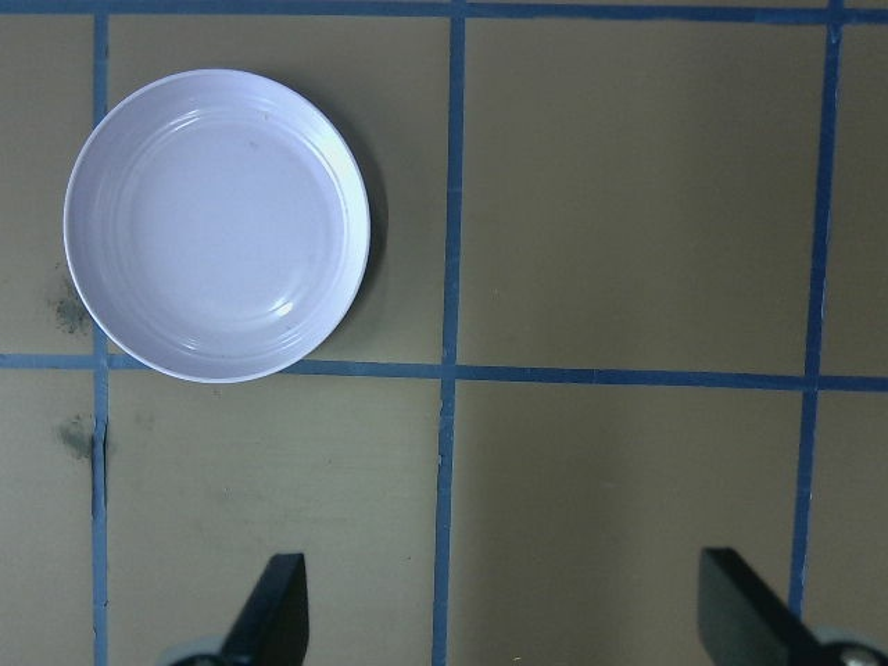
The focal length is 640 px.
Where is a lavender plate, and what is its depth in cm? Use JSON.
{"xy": [218, 225], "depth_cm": 42.9}
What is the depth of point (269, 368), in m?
0.412
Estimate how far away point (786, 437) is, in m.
0.426
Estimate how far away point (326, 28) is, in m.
0.422
